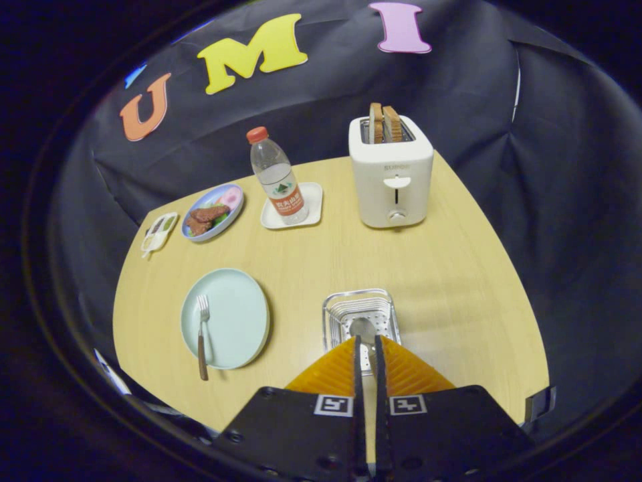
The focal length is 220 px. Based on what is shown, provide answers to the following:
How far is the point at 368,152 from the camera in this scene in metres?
0.28

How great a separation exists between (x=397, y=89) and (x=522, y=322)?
2.508 feet

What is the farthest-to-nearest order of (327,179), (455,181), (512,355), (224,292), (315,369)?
(327,179), (455,181), (224,292), (512,355), (315,369)

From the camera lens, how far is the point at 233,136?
0.63 metres

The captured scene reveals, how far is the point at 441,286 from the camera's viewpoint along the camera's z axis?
296 millimetres

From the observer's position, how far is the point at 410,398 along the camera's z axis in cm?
5.4

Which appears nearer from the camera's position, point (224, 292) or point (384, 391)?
point (384, 391)

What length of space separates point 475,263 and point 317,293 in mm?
281

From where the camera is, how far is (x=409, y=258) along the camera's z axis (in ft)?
1.14

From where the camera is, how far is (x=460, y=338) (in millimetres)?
231

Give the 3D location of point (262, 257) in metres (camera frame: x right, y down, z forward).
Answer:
(-0.120, 0.037, 0.427)

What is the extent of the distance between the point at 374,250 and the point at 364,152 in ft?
0.64

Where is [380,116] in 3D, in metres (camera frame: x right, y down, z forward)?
(0.084, -0.242, 0.294)

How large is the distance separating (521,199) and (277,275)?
2.707ft

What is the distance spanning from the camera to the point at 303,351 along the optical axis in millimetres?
283

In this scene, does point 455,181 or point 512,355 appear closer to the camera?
point 512,355

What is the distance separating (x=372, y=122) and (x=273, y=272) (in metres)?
0.36

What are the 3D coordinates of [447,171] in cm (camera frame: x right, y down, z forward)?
(31.8, -21.6, 46.7)

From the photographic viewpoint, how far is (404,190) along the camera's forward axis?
307 mm

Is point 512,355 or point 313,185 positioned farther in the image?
point 313,185

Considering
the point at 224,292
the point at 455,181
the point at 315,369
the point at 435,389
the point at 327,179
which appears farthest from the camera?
the point at 327,179

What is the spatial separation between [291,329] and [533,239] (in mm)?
815

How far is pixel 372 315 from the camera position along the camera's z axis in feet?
0.95
